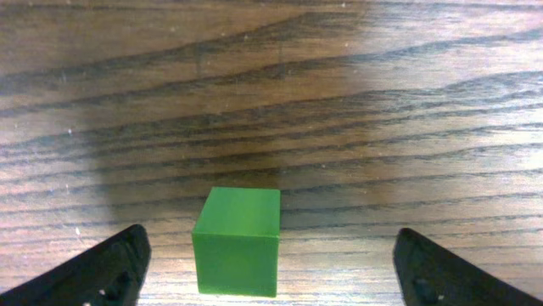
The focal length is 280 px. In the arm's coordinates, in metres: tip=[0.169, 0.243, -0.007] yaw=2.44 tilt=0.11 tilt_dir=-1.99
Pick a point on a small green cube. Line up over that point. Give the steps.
Small green cube: at (238, 242)
Spot straight below the gripper: (271, 241)
Gap right in the picture ≈ -0.008 m
Gap up in the picture ≈ 0.011 m
Picture right, in the arm's axes = (cos(yaw), sin(yaw)) = (cos(2.44), sin(2.44)) = (-0.764, 0.645)
Picture up, in the arm's axes = (-sin(yaw), cos(yaw)) = (-0.645, -0.764)
Move = gap right × picture right + gap up × picture up = -0.008 × (-0.764, 0.645) + 0.011 × (-0.645, -0.764) = (-0.001, -0.014) m
Goal = tip + move = (0.169, 0.243) + (-0.001, -0.014) = (0.168, 0.229) m
Distance to move = √((-0.001)² + (-0.014)²) = 0.014 m
Already lined up (within 0.02 m)? 0.014 < 0.02, so yes
